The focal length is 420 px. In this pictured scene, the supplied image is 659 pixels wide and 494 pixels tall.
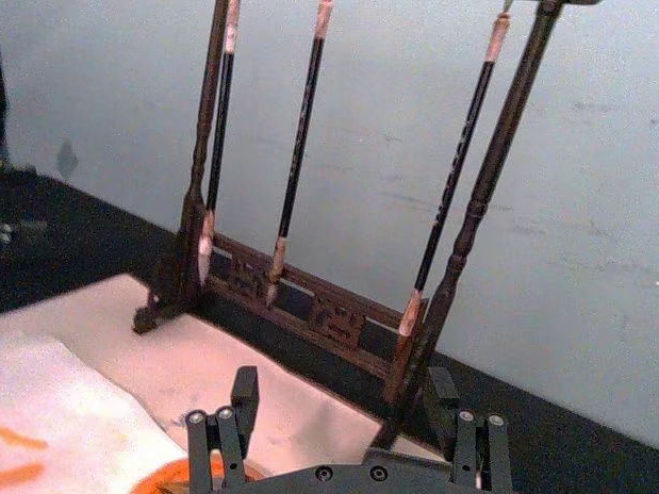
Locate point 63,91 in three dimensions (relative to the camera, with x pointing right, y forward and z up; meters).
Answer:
(-0.475, 0.735, 0.279)

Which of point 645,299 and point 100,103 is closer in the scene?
point 645,299

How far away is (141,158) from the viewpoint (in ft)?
2.224

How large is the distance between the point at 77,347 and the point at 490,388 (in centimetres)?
41.2

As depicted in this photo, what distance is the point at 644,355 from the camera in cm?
40.0

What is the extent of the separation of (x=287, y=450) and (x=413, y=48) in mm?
399

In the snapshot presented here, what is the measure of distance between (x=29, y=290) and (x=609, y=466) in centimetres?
59.8

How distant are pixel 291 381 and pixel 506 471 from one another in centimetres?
29.1

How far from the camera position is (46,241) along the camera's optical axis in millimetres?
558

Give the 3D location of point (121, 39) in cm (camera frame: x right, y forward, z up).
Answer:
(-32.0, 63.5, 31.9)

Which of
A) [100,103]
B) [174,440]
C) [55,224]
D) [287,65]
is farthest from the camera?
[100,103]

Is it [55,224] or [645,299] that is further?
[55,224]

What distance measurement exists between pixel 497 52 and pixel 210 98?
9.61 inches

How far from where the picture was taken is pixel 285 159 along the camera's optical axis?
54.3 centimetres

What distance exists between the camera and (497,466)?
120 millimetres

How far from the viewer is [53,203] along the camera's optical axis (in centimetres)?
68.5

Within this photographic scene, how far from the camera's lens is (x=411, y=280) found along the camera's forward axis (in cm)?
49.7

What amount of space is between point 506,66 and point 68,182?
0.779 meters

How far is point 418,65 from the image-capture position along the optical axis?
1.433 ft

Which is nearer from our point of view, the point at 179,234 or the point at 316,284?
the point at 316,284

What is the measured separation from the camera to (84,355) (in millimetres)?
370

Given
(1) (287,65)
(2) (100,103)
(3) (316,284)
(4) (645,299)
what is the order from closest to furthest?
(3) (316,284) → (4) (645,299) → (1) (287,65) → (2) (100,103)

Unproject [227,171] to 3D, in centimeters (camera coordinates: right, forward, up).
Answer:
(-14.5, 59.4, 10.7)
